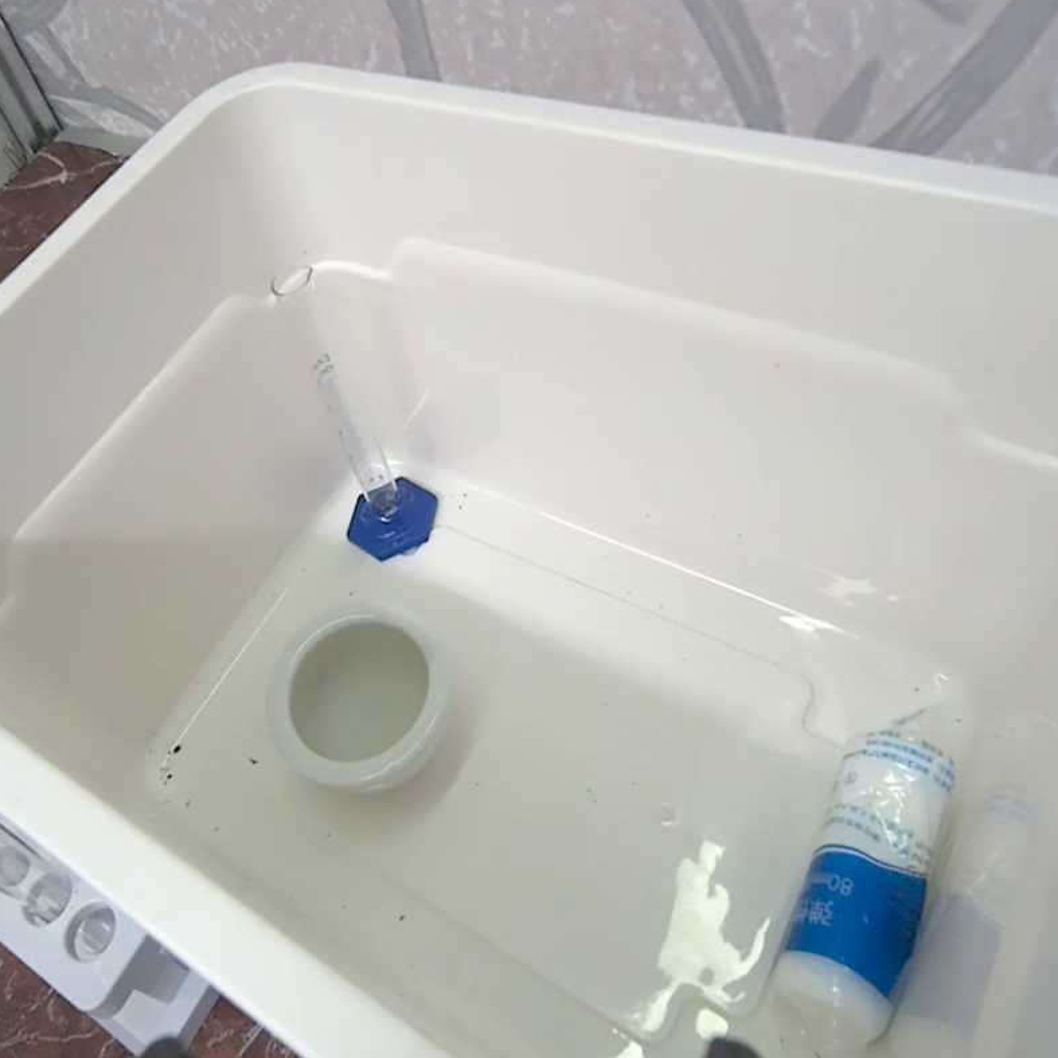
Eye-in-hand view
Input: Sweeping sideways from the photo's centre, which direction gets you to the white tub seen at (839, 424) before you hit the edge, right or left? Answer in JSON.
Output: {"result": "right"}
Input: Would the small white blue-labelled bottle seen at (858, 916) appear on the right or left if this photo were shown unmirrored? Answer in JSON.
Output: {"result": "right"}
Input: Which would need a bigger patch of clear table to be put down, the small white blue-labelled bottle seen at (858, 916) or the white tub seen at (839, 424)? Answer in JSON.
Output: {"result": "the white tub"}
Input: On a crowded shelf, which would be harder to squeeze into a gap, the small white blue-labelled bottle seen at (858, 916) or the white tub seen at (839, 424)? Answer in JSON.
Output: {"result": "the white tub"}
